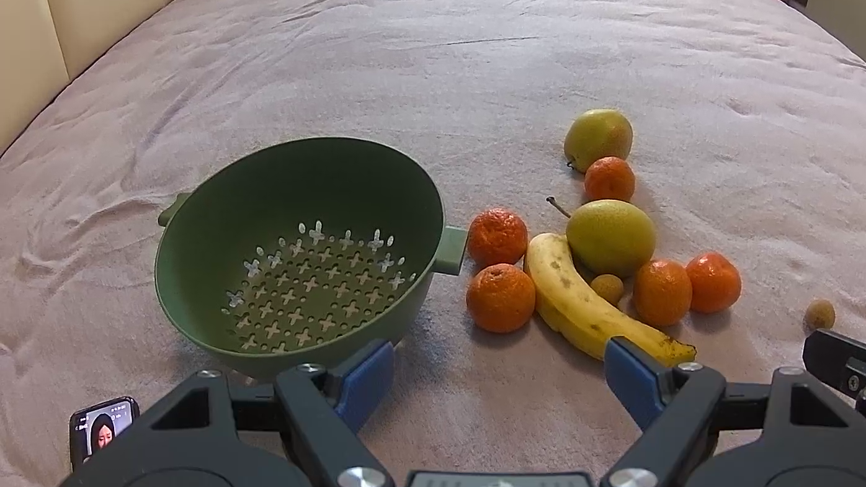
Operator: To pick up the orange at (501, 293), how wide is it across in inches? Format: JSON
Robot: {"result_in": 1.8}
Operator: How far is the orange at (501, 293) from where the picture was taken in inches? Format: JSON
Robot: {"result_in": 11.7}
